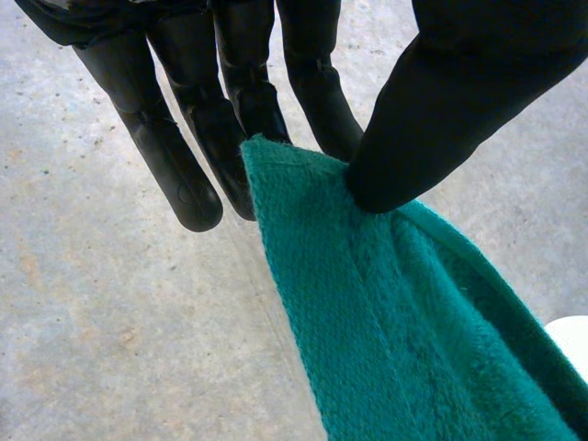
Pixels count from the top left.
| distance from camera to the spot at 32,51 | 27.7 in |
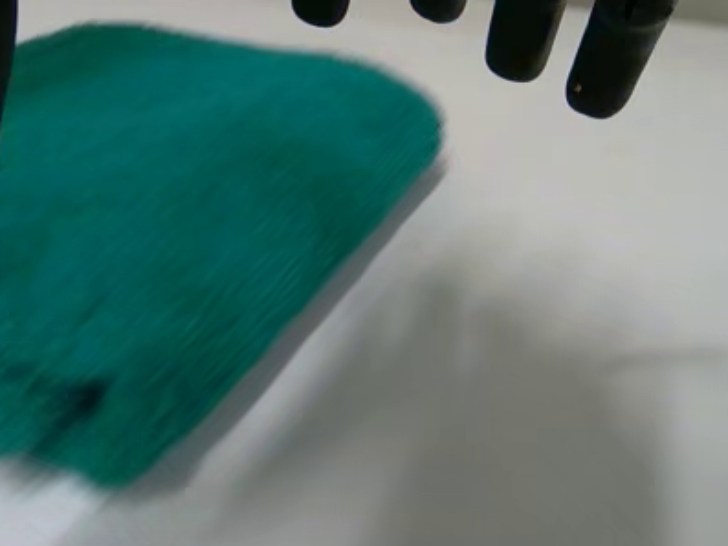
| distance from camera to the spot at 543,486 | 6.8 in |
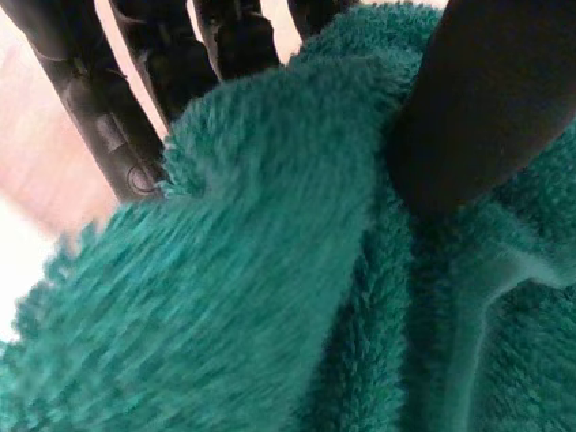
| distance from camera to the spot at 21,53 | 21.7 in |
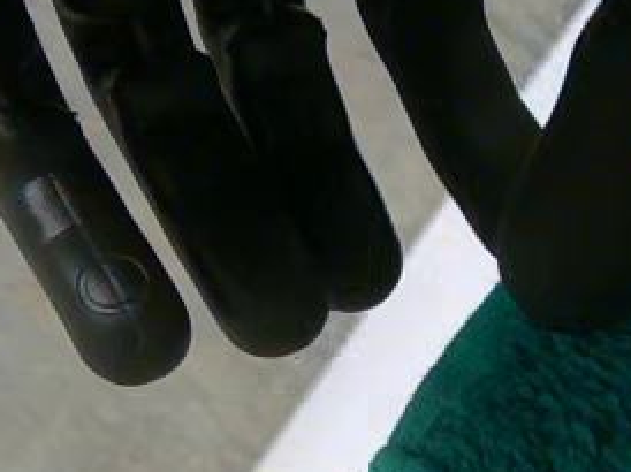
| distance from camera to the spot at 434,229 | 22.1 in |
